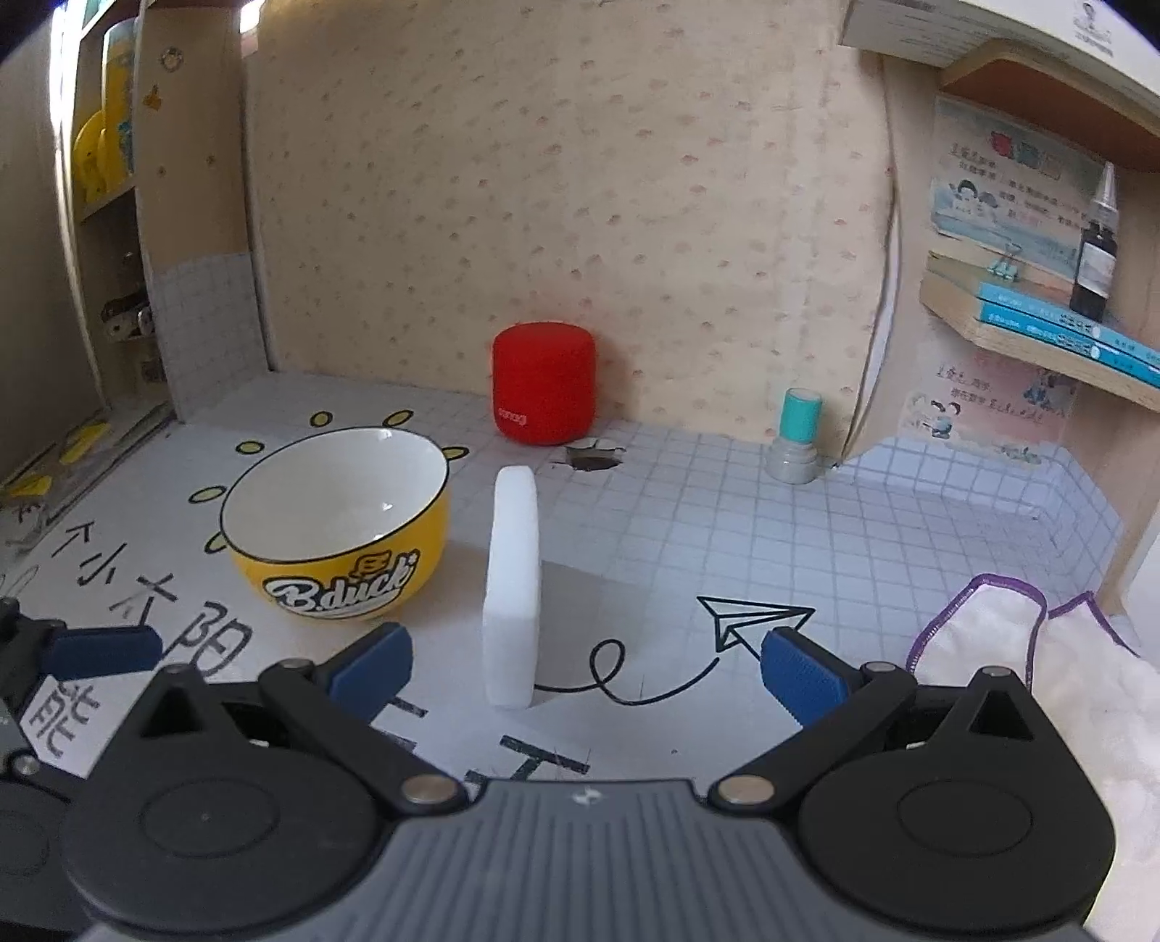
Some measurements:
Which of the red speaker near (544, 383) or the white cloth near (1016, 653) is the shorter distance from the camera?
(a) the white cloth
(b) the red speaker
(a) the white cloth
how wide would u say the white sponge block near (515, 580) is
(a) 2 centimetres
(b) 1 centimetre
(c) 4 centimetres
(a) 2 centimetres
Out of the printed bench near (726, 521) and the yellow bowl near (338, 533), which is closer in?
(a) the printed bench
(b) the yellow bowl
(b) the yellow bowl
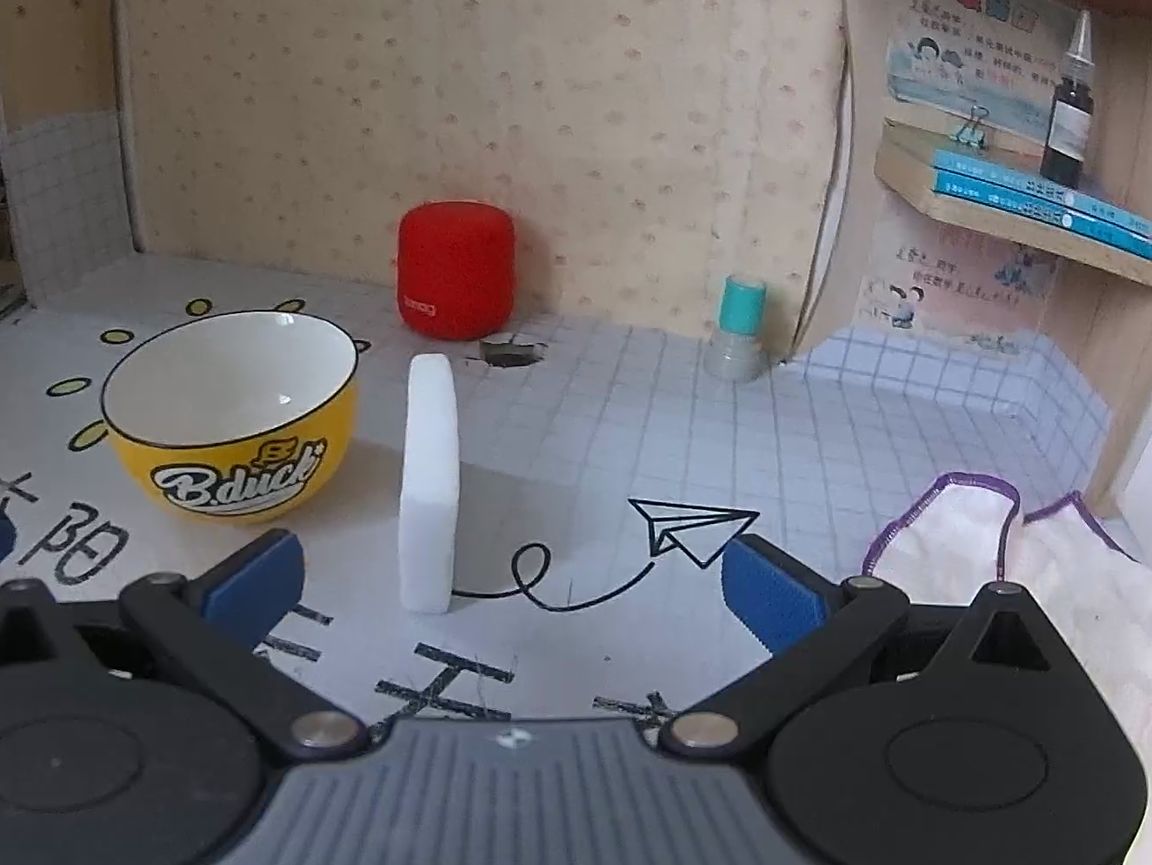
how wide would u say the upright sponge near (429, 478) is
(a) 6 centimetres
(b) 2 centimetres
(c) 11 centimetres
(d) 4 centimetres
(b) 2 centimetres
